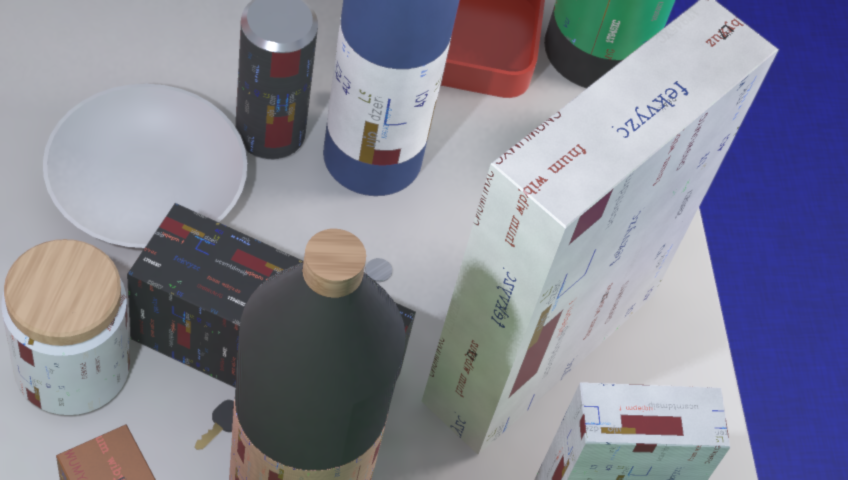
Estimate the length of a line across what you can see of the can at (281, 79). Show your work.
Physical size: about 5.1 cm
Opposite edges: (238, 77), (311, 81)
Size in the image = sqrt((311 - 238)^2 + (81 - 77)^2) = 73 px
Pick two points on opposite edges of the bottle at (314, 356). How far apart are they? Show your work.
Physical size: about 8.4 cm
Opposite edges: (238, 351), (400, 362)
Size in the image = sqrt((400 - 238)^2 + (362 - 351)^2) = 162 px
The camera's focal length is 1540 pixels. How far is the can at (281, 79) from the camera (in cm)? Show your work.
Depth = focal length * physical size / size in the image = 1540 * 5.1 / 73 = 107.6 cm
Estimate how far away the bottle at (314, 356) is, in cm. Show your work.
Depth = focal length * physical size / size in the image = 1540 * 8.4 / 162 = 79.9 cm
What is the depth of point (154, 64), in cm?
118.9
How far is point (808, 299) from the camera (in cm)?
198.2
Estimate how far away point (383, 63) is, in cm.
102.1
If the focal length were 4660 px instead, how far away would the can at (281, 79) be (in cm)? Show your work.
Depth = focal length * physical size / size in the image = 4660 * 5.1 / 73 = 325.6 cm
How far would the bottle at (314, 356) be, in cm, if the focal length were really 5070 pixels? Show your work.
Depth = focal length * physical size / size in the image = 5070 * 8.4 / 162 = 262.9 cm
